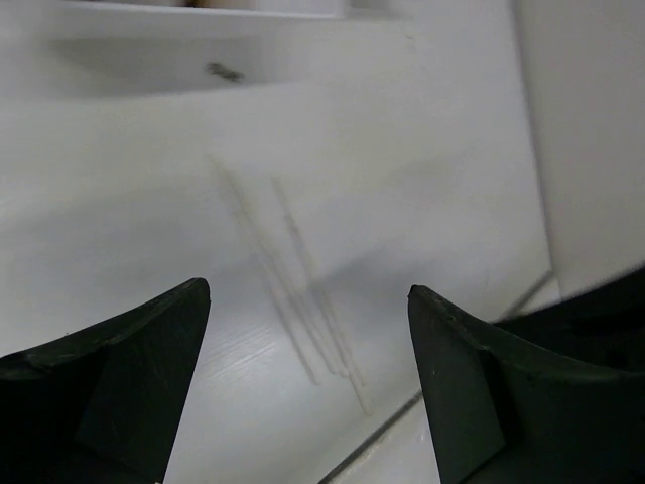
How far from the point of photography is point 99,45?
0.876ft

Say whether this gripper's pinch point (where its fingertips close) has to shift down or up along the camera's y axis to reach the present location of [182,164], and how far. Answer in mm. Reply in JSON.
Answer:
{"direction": "up", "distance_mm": 79}

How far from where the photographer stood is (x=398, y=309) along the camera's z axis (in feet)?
1.505

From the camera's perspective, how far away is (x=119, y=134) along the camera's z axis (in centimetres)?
27.5

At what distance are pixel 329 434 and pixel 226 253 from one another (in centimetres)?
21.1

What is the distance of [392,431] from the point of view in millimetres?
446

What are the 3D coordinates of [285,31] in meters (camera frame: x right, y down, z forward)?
(-0.034, -0.198, 0.363)

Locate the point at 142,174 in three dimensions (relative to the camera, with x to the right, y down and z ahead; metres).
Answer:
(-0.130, -0.051, 0.284)

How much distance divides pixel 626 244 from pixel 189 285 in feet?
2.399

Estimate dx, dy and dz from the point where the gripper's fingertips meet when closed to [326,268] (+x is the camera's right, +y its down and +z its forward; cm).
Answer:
(1.0, 0.6, 24.2)

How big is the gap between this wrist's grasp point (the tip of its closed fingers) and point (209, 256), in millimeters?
187

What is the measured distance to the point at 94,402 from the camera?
7.6 cm

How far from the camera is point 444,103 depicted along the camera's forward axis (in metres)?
0.520

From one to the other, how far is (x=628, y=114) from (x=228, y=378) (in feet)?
2.174

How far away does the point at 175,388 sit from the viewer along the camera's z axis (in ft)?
0.387

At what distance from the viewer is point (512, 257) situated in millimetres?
634

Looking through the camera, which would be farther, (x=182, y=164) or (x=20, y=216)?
(x=182, y=164)

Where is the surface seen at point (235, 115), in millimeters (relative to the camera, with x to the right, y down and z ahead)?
(-73, -109, 331)

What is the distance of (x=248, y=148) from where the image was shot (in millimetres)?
339

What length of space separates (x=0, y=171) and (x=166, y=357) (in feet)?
0.682

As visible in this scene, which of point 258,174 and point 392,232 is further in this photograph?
point 392,232

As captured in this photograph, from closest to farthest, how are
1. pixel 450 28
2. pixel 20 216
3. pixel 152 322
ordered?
pixel 152 322 → pixel 20 216 → pixel 450 28

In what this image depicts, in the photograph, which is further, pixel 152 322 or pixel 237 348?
pixel 237 348

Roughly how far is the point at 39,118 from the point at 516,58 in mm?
682

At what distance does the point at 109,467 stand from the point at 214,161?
265mm

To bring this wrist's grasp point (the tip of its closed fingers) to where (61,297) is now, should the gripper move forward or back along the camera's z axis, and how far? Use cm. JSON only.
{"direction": "forward", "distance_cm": 10.3}

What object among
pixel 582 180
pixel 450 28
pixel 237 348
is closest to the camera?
pixel 237 348
